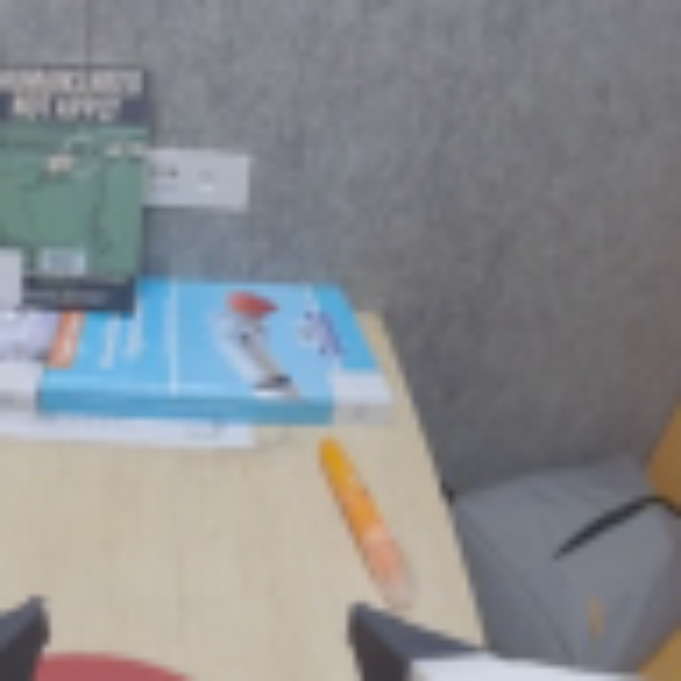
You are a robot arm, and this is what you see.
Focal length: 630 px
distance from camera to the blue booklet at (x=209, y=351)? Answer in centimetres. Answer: 47.1 cm
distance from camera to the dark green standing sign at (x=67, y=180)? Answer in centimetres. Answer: 45.6 cm
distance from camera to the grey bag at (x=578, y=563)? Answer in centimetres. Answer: 54.1 cm
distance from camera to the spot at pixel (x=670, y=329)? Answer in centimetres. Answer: 77.7 cm
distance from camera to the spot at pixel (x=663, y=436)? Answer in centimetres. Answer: 89.5 cm
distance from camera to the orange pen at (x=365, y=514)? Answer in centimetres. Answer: 36.0 cm
